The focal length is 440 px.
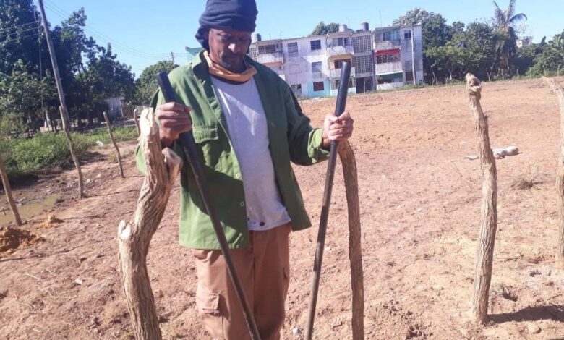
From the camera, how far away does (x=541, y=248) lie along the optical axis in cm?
390

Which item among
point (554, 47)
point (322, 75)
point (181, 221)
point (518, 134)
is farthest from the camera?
point (322, 75)

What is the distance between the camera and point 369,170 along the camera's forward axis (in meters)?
8.38

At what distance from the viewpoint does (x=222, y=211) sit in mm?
1910

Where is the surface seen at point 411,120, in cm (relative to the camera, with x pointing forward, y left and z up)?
(1419, -420, 160)

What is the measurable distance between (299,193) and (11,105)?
21.7 meters

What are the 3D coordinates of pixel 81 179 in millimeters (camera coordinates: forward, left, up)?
(9367, 4292, -209)

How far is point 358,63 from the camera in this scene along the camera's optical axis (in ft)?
133

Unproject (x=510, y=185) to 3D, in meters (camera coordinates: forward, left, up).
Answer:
(5.89, -3.08, -0.21)

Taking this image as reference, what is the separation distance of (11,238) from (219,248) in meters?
5.92

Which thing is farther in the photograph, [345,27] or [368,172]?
[345,27]

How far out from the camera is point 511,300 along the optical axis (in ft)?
10.4

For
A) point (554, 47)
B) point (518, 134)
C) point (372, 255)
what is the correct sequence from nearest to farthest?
1. point (372, 255)
2. point (518, 134)
3. point (554, 47)

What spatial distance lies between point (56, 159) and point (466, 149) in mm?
12050

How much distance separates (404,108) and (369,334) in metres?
16.8

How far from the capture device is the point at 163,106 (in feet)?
4.87

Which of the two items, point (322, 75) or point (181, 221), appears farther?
point (322, 75)

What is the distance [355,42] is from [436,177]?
35333 millimetres

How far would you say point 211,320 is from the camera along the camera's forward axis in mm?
2053

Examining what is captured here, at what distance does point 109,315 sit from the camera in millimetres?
3750

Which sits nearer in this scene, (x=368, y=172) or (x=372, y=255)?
(x=372, y=255)

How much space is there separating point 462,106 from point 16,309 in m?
16.0

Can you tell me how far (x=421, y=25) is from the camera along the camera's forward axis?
4241 centimetres
